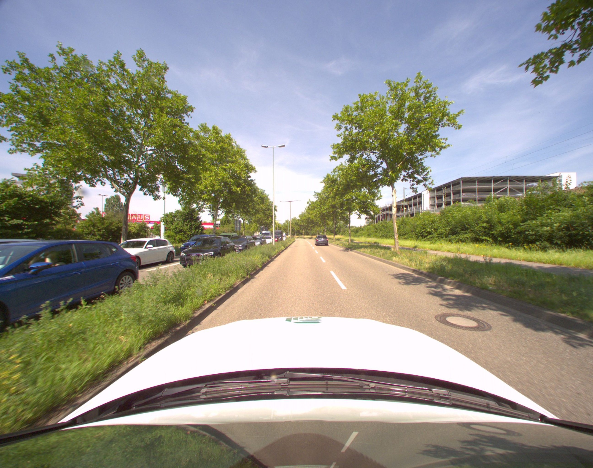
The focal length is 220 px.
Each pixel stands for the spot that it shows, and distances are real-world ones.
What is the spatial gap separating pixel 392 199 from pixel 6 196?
78.6 ft

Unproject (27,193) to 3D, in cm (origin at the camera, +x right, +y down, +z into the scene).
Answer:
(-1813, -258, 1471)

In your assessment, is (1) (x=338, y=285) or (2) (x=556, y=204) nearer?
(1) (x=338, y=285)

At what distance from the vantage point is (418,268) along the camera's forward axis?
840 centimetres

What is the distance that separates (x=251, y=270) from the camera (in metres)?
7.96

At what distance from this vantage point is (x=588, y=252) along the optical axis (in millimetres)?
11015

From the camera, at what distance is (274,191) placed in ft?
71.6

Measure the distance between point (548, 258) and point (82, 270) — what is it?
16804 millimetres

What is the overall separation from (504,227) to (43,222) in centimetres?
3382

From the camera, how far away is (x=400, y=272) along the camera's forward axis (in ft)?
28.8

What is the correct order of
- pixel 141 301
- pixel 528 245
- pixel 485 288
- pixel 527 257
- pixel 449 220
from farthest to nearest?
pixel 449 220, pixel 528 245, pixel 527 257, pixel 485 288, pixel 141 301

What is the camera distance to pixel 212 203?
24.7 meters

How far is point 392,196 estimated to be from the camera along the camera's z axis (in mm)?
14933

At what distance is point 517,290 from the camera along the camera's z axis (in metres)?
4.73

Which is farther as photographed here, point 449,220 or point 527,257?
point 449,220

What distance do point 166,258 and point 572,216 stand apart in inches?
976

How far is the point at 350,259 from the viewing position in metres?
13.7

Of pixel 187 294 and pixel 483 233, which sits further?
pixel 483 233

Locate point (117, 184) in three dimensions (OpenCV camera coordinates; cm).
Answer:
(-1359, -354, 1651)

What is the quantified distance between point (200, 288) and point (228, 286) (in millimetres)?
1080

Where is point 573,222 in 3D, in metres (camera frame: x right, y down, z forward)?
(16.79, -0.61, 13.65)

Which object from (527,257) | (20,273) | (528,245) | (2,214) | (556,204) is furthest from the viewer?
(556,204)

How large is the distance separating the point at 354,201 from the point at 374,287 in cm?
2543
